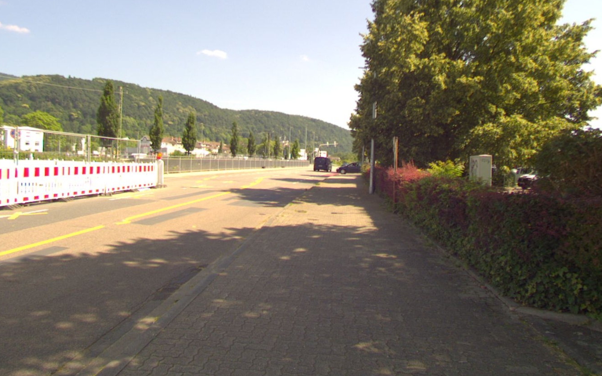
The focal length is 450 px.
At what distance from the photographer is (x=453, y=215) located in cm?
714

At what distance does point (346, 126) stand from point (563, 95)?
151ft

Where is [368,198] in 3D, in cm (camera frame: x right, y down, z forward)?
(259, 38, 1772)

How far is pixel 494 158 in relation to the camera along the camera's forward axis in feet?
40.2

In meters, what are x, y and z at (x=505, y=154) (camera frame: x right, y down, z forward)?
(6.13, -1.00, 14.02)

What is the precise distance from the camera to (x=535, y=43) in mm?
14112

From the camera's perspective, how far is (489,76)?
582 inches

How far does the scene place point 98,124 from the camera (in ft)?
94.1

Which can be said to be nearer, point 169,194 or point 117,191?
point 117,191

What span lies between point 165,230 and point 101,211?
290 centimetres

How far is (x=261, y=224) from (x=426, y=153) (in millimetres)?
7745

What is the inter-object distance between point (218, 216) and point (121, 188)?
6.06 metres

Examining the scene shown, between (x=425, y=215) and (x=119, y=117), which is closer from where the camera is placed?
(x=425, y=215)

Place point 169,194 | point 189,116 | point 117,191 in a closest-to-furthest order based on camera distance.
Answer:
point 117,191
point 169,194
point 189,116

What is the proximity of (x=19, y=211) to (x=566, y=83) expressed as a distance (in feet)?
54.7

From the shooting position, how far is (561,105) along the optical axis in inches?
667

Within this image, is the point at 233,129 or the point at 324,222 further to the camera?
the point at 233,129

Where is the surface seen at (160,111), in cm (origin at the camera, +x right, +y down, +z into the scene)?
(-1150, -604, 3590)

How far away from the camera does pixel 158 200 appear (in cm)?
1452

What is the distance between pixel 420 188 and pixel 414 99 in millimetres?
8744

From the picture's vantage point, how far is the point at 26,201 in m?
11.3

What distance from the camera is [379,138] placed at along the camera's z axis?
57.0 ft

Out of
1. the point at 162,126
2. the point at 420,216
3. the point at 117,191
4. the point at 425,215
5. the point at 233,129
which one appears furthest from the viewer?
the point at 233,129
